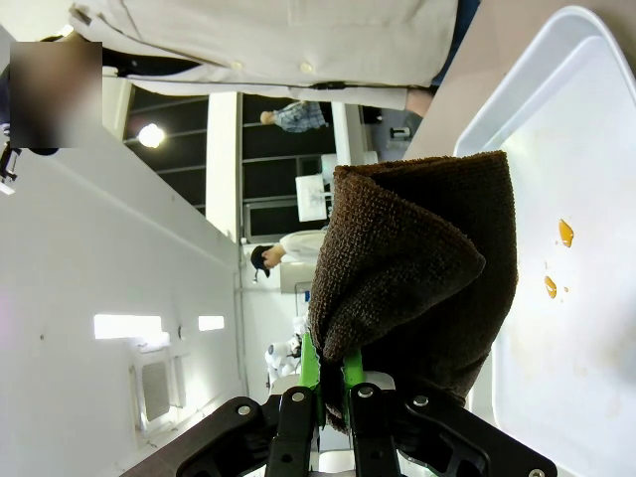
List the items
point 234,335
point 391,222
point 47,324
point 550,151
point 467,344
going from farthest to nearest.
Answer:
point 234,335 > point 47,324 > point 550,151 > point 467,344 > point 391,222

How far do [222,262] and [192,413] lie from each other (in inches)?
87.50

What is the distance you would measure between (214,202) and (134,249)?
2.827 m

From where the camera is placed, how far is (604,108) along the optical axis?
0.582 feet

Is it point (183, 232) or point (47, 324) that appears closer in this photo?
point (47, 324)

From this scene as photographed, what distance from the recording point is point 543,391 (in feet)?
0.896

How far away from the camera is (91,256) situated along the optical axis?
2.134m

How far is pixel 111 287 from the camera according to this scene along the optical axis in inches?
92.01

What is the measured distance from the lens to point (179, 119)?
5471mm

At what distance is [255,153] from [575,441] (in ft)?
19.746

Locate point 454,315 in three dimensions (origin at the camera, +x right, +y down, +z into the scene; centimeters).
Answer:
(5.1, 2.6, 12.8)

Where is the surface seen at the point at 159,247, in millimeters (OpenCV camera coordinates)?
(-1482, 20, 3178)

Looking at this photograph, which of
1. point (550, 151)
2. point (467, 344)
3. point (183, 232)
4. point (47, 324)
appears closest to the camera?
point (467, 344)

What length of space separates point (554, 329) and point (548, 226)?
9.0 centimetres

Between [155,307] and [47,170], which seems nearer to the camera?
[47,170]

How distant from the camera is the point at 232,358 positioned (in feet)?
15.852

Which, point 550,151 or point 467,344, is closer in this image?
point 467,344

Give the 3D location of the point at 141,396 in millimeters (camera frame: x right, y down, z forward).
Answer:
(-1390, 1182, 2460)

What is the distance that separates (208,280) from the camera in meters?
4.347

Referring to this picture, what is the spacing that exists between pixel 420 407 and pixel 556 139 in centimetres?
25.9

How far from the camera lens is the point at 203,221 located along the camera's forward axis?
438.7cm

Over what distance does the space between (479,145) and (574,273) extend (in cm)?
20.1

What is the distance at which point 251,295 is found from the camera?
562.9 centimetres
